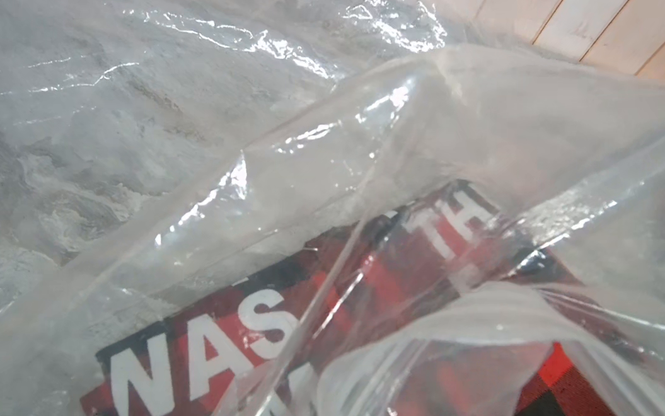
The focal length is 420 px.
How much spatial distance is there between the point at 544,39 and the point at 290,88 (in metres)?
0.327

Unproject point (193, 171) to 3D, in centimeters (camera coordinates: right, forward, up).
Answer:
(-9.2, 28.1, 2.2)

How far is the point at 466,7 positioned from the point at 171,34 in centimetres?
31.6

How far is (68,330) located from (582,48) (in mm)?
557

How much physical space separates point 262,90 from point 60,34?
0.151 m

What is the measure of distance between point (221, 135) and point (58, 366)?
16.4 cm

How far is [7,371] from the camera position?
7.88 inches

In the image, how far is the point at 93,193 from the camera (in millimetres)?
257

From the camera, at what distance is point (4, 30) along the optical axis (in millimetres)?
303

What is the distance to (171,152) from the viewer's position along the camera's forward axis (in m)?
0.284

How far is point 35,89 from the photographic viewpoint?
28.4 cm

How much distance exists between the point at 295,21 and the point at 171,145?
0.173 m

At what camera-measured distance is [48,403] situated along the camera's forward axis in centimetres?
19.7

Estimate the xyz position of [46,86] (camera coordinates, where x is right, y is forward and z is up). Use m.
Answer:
(-0.194, 0.288, 0.077)

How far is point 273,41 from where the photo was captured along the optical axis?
36.6 cm

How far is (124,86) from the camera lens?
30.3 centimetres

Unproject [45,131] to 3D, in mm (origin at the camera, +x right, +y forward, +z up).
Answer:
(-184, 271, 46)

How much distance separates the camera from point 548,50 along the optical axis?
0.500 m
